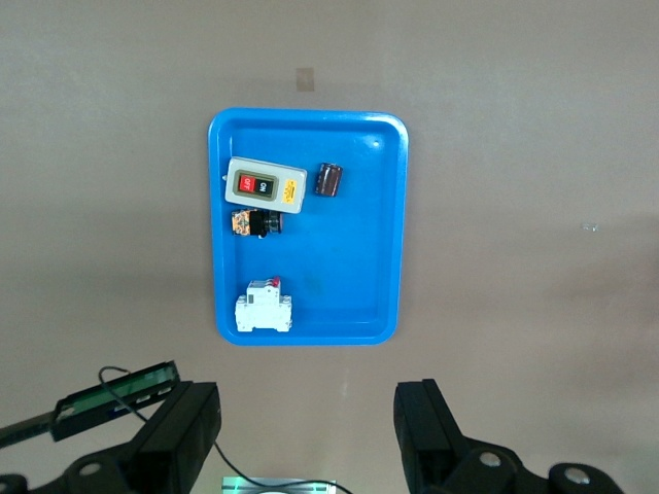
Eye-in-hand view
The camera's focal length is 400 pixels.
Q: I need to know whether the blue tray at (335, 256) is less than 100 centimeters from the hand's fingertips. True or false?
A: true
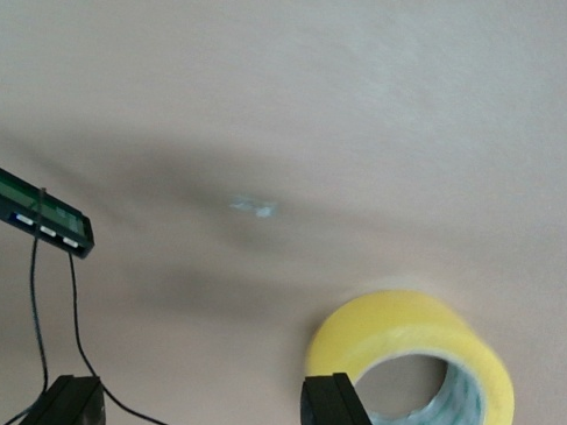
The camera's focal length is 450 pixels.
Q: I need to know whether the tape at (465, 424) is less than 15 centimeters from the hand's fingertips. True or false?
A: false
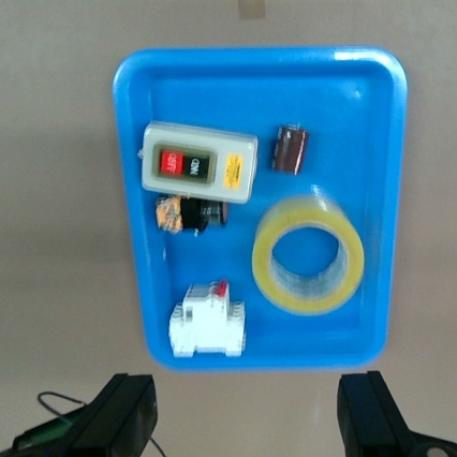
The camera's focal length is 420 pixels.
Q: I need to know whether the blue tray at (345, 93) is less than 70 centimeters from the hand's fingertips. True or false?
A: true
